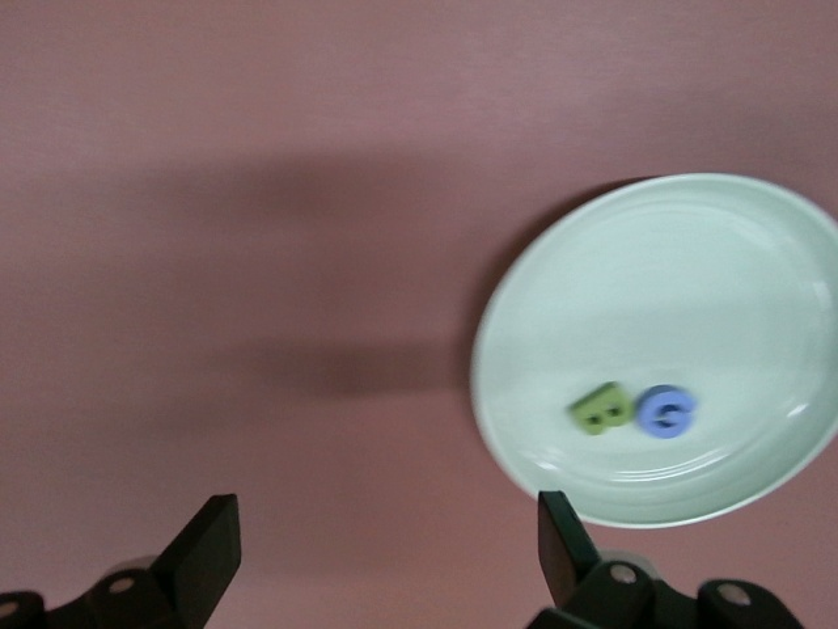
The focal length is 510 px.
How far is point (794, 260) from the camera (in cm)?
25.2
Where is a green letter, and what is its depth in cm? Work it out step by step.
Location: (602, 409)
Endpoints: (579, 425), (630, 394)
Span in pixels = √((630 - 579)² + (425 - 394)²) = 60 px
Real span ≈ 3.3 cm
Depth = focal length · real span / span in pixels = 510 · 3.3 / 60 = 28.1 cm
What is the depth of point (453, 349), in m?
0.281
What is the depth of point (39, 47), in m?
0.233
